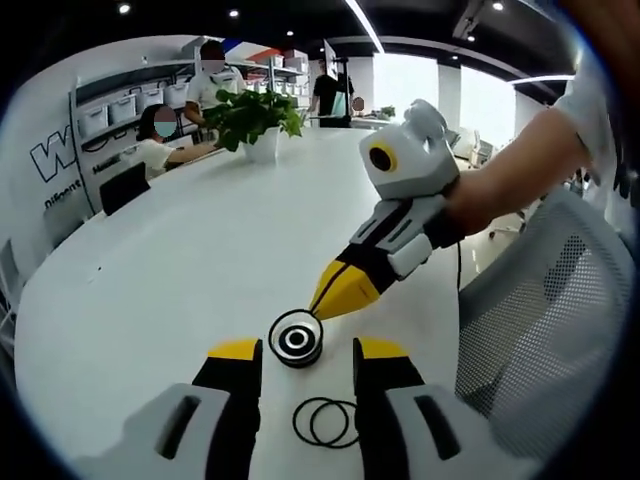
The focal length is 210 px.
<question>Which is farther out, the spot at pixel (262, 124) or the spot at pixel (163, 96)? Reply in plain English.</question>
<answer>The spot at pixel (163, 96).</answer>
<question>Which is farther out, the spot at pixel (406, 241) or the spot at pixel (357, 64)? Reply in plain English.</question>
<answer>The spot at pixel (357, 64).</answer>
<question>Which is farther out, the spot at pixel (468, 176) or the spot at pixel (209, 281)? Reply in plain English.</question>
<answer>The spot at pixel (209, 281).</answer>
<question>Please report the distance between the lens and the spot at pixel (423, 206). I need it in millimeters. No need to be exact. Reply in plain English.</question>
<answer>It's 150 mm away.</answer>
<question>how far apart the spot at pixel (163, 96) and the spot at pixel (468, 176)
I need it in millimeters. No need to be exact. Reply in plain English.</question>
<answer>2483 mm</answer>
<question>From the spot at pixel (357, 64), how far is the spot at pixel (406, 241)? I need it in millimeters. No need to be exact. Reply in plain English.</question>
<answer>~5540 mm</answer>
